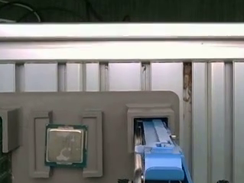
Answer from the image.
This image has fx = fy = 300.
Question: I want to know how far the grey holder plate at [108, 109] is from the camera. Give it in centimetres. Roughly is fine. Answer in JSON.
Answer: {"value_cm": 28}

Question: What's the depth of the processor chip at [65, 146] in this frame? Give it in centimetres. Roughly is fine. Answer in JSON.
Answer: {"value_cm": 28}

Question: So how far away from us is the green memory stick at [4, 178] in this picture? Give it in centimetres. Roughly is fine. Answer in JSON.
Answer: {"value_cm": 28}

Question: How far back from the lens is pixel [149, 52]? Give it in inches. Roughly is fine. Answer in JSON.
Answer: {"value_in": 11}

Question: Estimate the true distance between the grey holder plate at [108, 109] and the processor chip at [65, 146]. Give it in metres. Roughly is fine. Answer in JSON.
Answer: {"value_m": 0.05}

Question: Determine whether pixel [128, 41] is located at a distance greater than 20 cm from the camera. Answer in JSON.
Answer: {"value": true}

